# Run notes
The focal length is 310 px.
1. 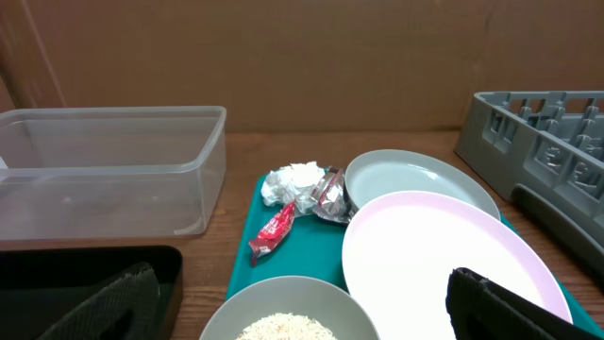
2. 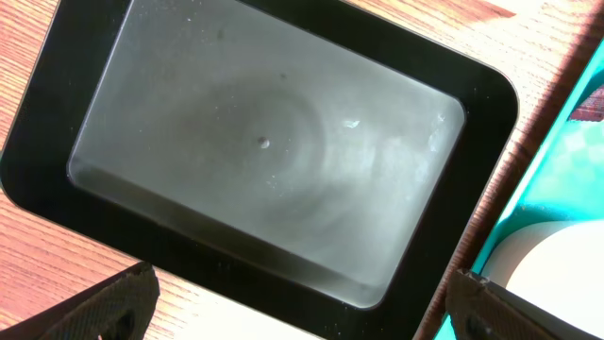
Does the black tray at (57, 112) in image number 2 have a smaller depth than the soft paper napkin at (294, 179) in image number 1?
Yes.
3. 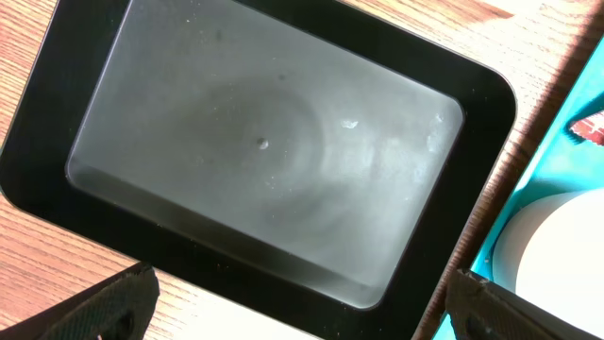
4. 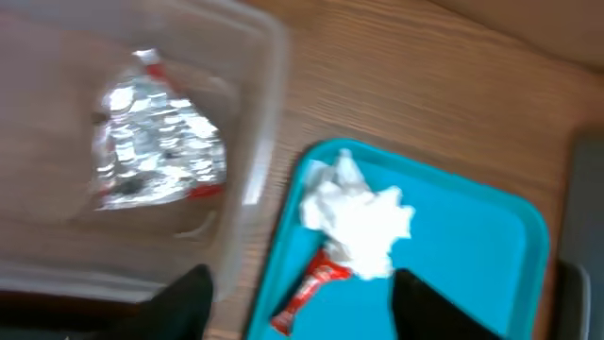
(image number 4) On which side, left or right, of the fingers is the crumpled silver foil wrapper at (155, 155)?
Left.
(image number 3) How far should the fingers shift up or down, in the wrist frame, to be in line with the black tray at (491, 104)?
Up 2.6 centimeters.
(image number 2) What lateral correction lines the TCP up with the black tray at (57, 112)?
Left 16.4 centimeters.
